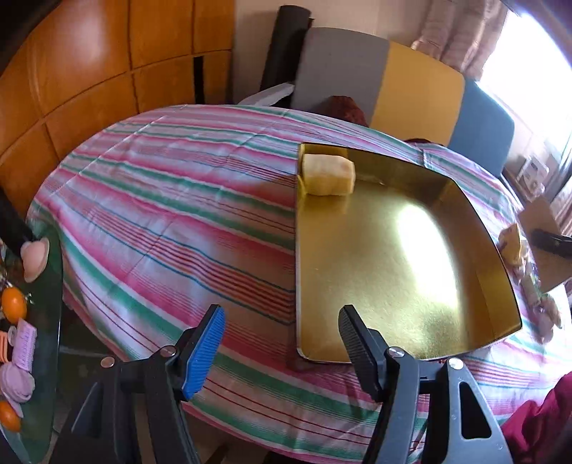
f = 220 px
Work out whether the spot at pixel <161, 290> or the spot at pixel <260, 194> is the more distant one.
the spot at pixel <260, 194>
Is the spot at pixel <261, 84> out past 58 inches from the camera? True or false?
false
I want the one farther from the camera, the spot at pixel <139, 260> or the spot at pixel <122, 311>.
the spot at pixel <139, 260>
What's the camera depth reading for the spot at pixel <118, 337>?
6.1 inches
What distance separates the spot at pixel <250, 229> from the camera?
9.6 inches
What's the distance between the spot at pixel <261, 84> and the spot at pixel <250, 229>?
42.8 inches
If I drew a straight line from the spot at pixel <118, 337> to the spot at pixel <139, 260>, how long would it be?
3.5 inches
